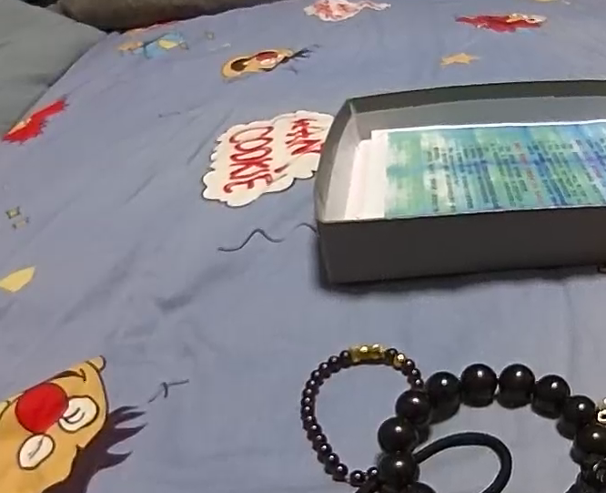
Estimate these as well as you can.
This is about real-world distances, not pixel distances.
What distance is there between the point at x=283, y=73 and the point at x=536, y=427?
The distance of the point at x=283, y=73 from the point at x=536, y=427 is about 533 mm.

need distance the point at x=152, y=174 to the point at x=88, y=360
distance from the point at x=152, y=174 to the point at x=88, y=360 is roughly 210 mm

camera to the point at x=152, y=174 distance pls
The depth of the point at x=152, y=174 is 447 mm.

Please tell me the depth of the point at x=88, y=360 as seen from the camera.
The point at x=88, y=360 appears at a camera distance of 271 mm.

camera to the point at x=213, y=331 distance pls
The point at x=213, y=331 appears at a camera distance of 272 mm.

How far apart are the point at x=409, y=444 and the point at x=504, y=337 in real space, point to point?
The real-world distance between the point at x=409, y=444 and the point at x=504, y=337 is approximately 73 mm.

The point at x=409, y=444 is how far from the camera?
Along the camera's viewing axis, the point at x=409, y=444 is 185 mm out.

